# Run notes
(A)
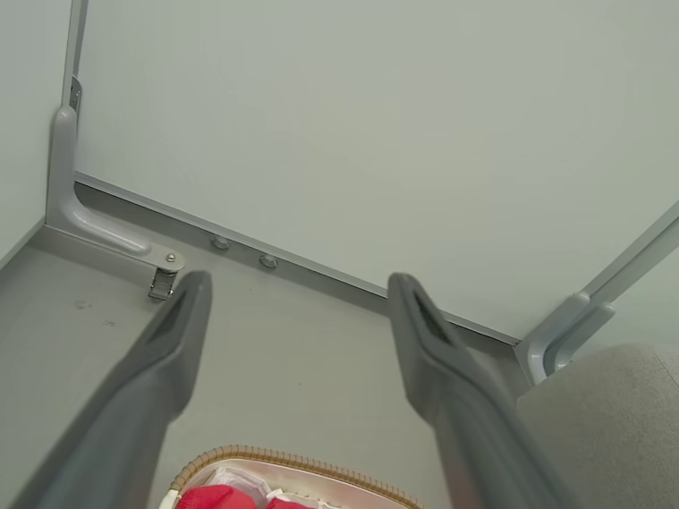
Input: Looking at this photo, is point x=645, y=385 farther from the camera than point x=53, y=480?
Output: Yep
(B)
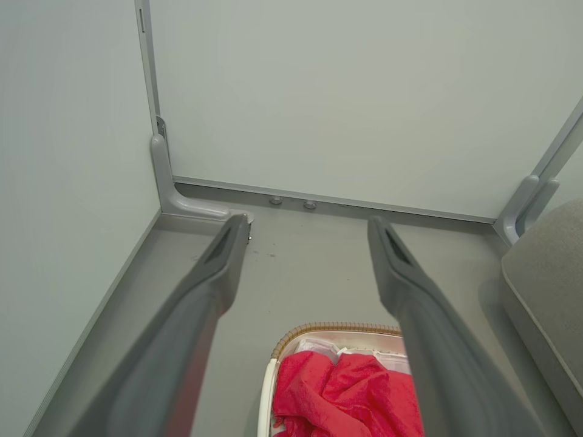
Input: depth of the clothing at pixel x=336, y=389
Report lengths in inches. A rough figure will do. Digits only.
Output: 15
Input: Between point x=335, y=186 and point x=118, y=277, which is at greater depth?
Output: point x=335, y=186
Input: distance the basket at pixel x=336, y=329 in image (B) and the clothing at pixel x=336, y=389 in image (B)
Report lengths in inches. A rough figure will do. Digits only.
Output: 3
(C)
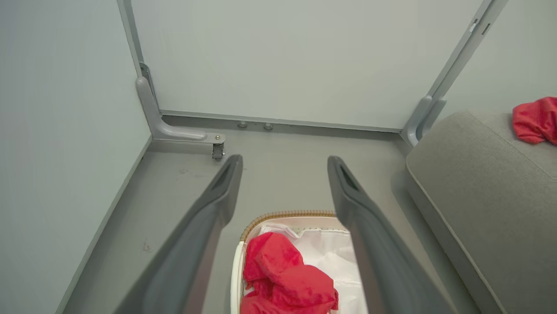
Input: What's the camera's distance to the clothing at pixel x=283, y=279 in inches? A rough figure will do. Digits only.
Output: 12
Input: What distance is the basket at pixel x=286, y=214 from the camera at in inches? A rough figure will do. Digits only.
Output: 16
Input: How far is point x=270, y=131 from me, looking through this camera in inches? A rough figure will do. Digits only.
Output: 33
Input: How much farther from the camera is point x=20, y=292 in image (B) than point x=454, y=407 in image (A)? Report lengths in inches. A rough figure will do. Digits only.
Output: 9
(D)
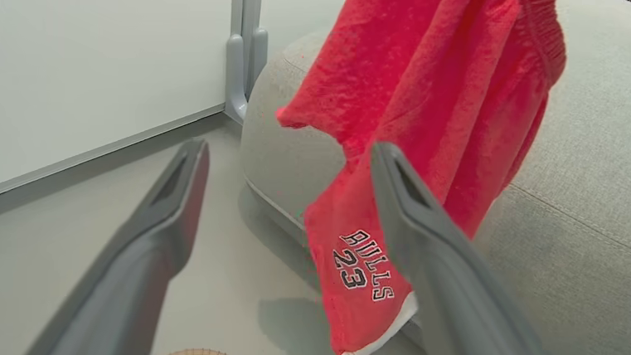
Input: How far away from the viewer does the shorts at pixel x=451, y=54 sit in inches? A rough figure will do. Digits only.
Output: 9
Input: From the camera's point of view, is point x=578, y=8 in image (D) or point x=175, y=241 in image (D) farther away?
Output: point x=578, y=8 in image (D)
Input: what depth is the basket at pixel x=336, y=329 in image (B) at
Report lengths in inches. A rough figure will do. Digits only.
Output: 17
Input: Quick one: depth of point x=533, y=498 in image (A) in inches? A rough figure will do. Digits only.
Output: 2
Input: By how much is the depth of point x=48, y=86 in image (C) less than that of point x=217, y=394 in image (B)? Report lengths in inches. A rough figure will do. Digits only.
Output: 8
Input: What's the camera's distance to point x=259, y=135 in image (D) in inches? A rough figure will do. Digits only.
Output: 23
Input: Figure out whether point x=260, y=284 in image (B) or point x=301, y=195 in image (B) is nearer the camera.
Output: point x=260, y=284 in image (B)
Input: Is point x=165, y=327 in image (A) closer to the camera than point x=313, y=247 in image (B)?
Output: Yep
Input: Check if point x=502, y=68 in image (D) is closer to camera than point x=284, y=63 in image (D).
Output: Yep
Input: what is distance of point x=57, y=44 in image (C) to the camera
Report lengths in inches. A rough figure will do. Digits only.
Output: 11
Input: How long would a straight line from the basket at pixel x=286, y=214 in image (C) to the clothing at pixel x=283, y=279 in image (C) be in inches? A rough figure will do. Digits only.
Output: 5
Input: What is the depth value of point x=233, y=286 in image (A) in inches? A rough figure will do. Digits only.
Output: 30
